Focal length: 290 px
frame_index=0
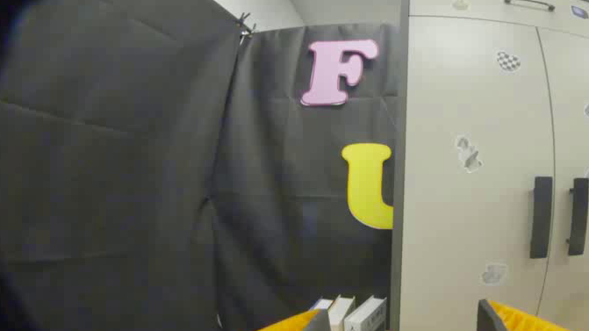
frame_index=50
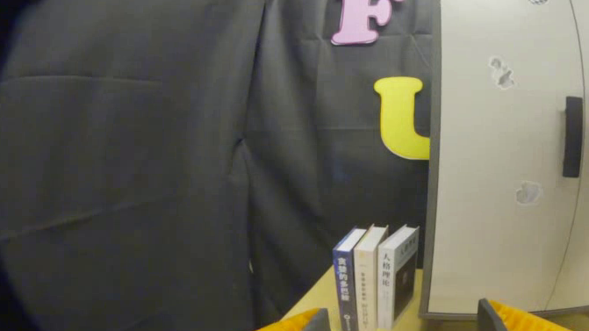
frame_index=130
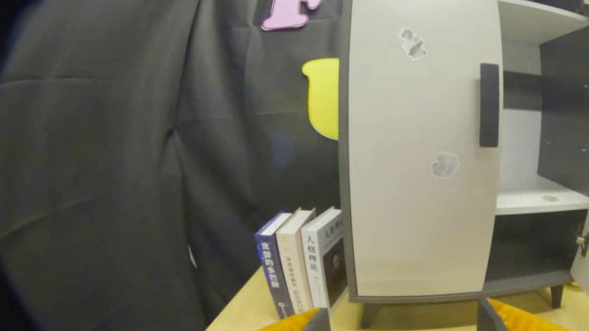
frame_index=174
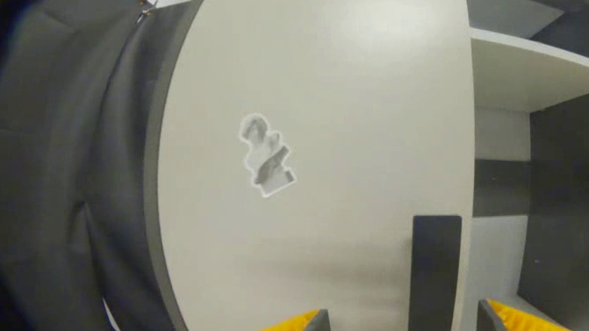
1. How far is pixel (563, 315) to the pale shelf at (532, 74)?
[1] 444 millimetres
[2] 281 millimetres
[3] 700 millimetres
1
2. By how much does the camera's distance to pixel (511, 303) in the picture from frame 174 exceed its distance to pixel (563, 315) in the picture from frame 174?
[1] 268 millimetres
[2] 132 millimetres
2
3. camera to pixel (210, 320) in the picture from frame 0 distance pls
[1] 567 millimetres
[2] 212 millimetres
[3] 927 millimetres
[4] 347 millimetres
3
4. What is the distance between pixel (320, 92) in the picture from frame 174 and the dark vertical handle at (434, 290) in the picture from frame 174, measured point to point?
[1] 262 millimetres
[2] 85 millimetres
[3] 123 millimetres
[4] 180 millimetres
4
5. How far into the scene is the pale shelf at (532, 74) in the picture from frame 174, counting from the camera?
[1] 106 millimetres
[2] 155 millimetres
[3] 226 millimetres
3
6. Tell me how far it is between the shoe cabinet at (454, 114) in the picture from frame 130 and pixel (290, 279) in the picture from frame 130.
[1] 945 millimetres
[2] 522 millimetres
2
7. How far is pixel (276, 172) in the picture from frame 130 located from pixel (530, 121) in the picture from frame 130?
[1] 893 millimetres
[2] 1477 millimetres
1
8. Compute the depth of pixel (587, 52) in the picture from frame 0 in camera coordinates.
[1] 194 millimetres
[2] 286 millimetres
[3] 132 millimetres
2
